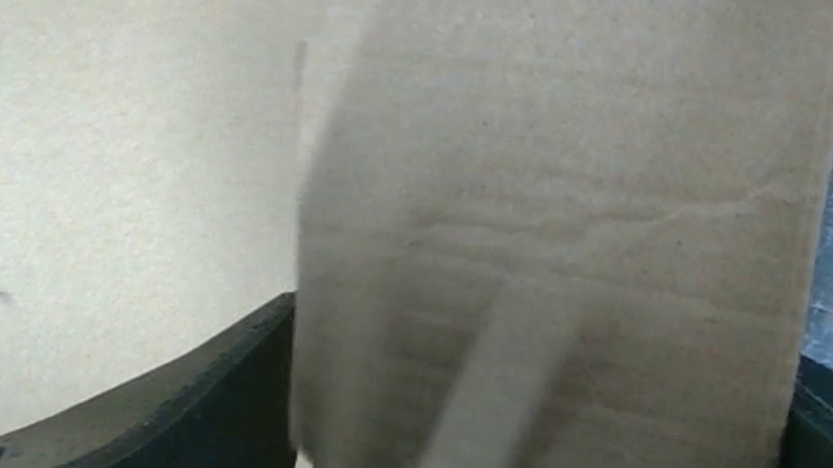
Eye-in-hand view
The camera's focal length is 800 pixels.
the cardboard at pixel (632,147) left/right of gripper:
right
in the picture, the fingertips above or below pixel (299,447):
above
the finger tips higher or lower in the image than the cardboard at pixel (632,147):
lower
